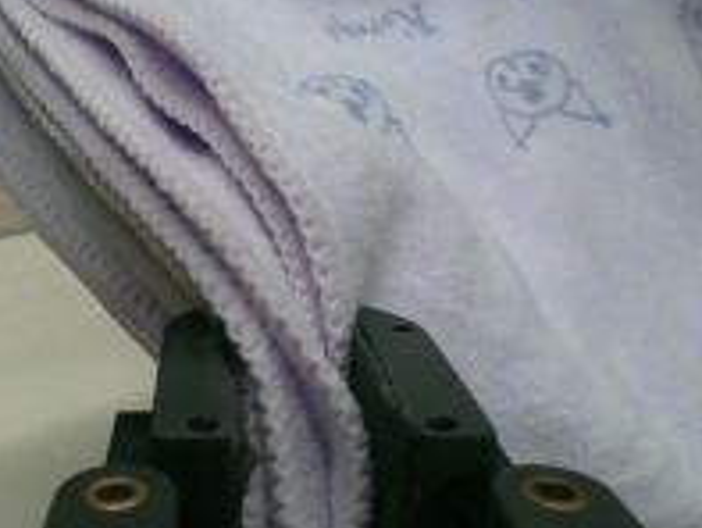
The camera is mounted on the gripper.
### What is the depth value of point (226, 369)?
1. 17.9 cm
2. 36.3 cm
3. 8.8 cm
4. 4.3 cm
3

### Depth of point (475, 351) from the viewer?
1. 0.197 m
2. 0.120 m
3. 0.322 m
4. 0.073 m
2

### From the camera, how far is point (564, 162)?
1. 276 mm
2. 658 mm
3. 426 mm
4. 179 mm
4

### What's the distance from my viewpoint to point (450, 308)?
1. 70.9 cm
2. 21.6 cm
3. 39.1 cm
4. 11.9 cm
4

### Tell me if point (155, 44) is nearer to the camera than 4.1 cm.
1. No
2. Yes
1

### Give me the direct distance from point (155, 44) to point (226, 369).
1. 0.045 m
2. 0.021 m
1

